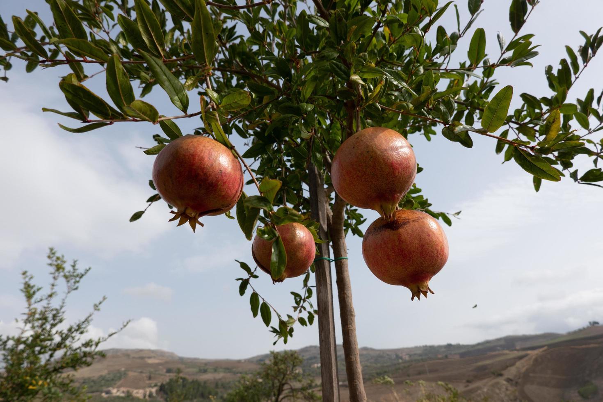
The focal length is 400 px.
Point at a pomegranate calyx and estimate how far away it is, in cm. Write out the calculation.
Position in the image: (186, 218)
Edge pixels: (169, 212), (202, 223)
Size in the image = sqrt((202 - 169)**2 + (223 - 212)**2) = 35 px
Actual size ~ 3.5 cm
Distance = focal length * actual size / size in the image = 400 * 3.5 / 35 = 40.0 cm
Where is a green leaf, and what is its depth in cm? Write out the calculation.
Position in the image: (167, 82)
Edge pixels: (145, 52), (187, 108)
Size in the image = sqrt((187 - 145)**2 + (108 - 52)**2) = 70 px
Actual size ~ 7.0 cm
Distance = focal length * actual size / size in the image = 400 * 7.0 / 70 = 40.0 cm
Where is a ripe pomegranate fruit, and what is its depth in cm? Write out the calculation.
Position in the image: (197, 178)
Edge pixels: (158, 155), (236, 202)
Size in the image = sqrt((236 - 158)**2 + (202 - 155)**2) = 91 px
Actual size ~ 8.7 cm
Distance = focal length * actual size / size in the image = 400 * 8.7 / 91 = 38.2 cm
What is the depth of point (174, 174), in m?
0.382
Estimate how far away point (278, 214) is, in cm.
43.8
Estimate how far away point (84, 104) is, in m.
0.375
